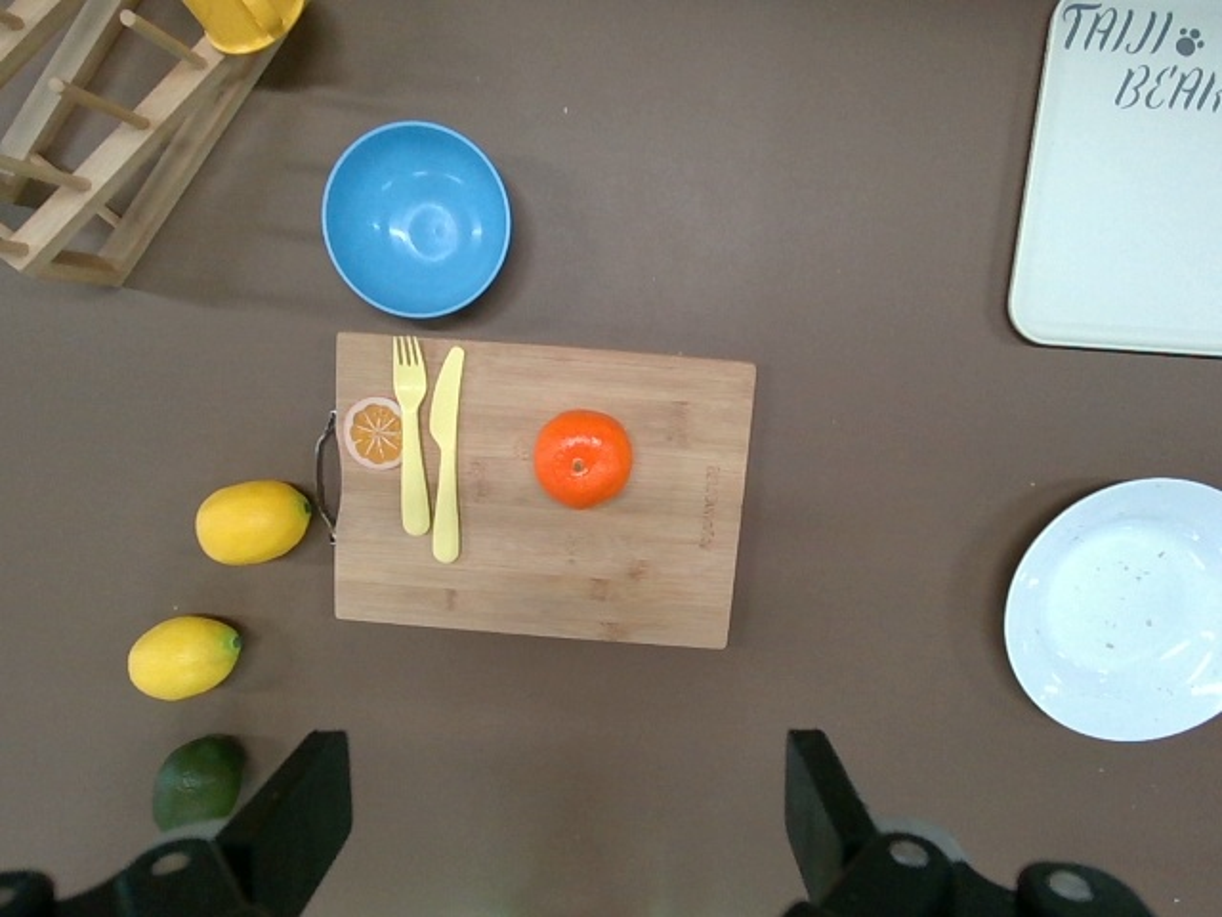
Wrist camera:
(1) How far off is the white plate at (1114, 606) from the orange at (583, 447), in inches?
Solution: 18.4 inches
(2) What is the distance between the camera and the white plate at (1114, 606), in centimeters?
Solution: 61.7 centimeters
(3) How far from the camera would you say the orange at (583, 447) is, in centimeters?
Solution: 53.6 centimeters
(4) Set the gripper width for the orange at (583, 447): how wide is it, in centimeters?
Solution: 7.0 centimeters
